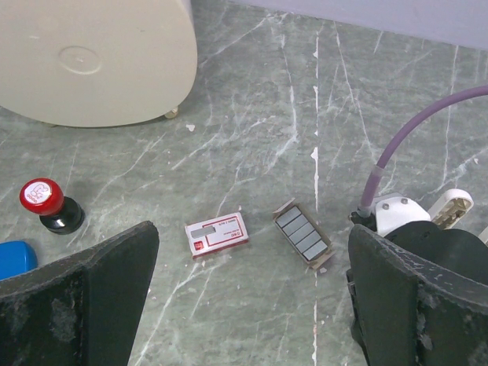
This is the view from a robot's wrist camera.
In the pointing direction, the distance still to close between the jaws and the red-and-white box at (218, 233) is 0.132 metres.
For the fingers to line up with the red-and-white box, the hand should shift 0.050 metres to the left.
